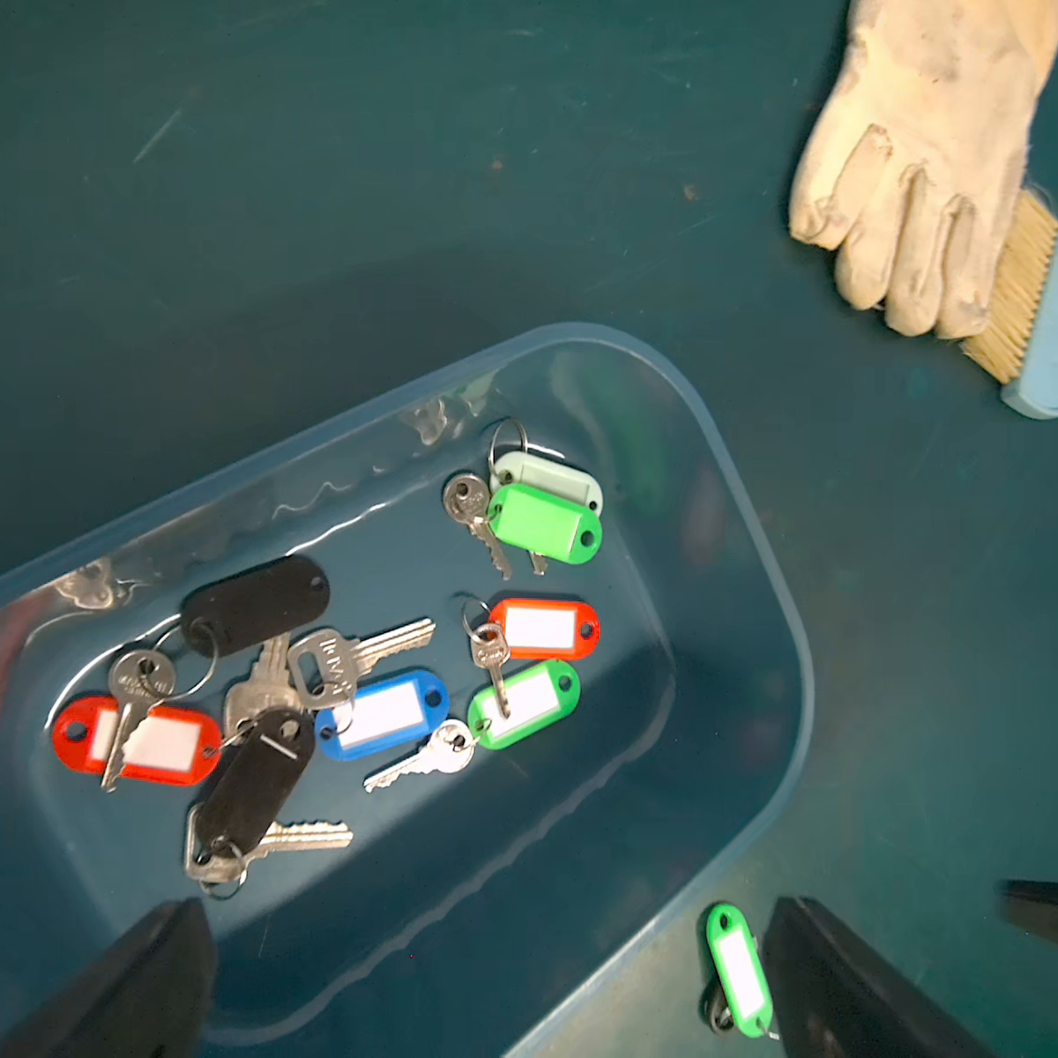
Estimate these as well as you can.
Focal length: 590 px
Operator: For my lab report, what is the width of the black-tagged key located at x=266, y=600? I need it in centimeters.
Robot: 2.3cm.
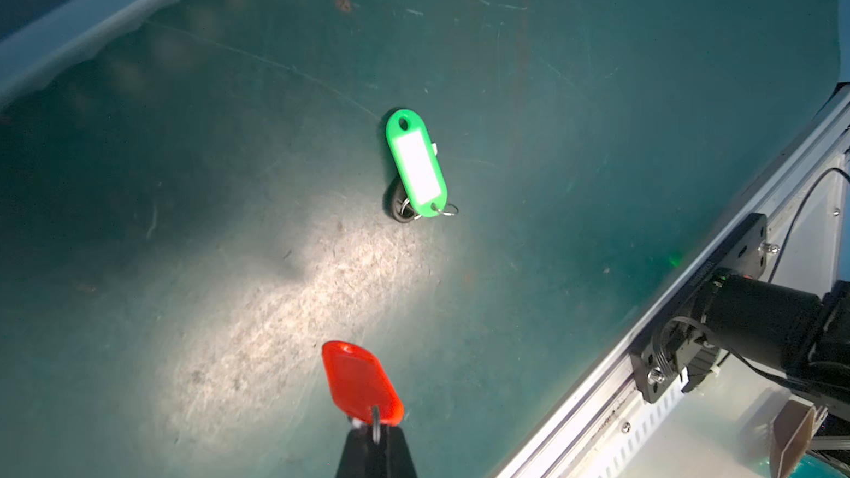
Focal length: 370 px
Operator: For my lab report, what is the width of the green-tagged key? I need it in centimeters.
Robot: 1.9cm.
